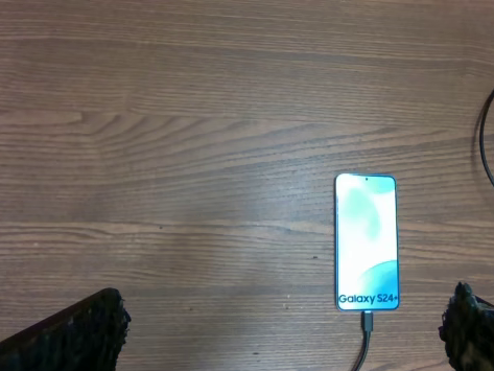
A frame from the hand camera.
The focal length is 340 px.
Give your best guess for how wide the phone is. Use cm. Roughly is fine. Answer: approximately 8 centimetres
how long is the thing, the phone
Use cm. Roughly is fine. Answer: approximately 16 centimetres
